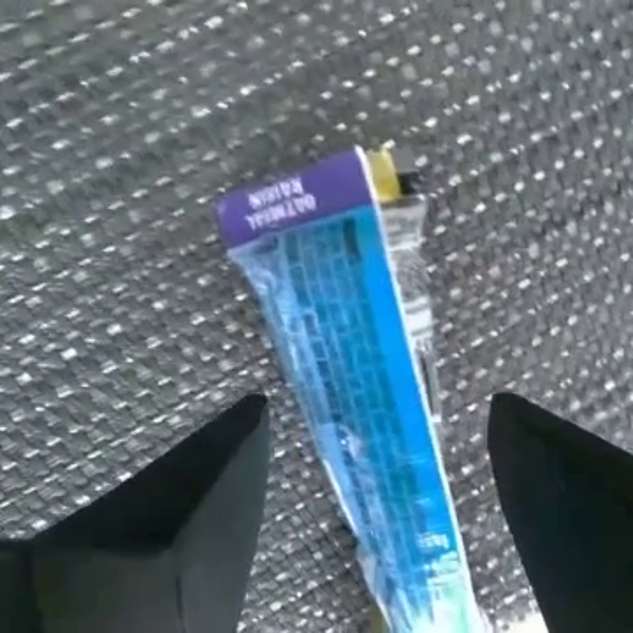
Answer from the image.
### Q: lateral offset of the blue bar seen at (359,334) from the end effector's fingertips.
left 4 millimeters

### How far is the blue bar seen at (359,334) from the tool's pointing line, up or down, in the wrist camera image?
up 15 millimeters

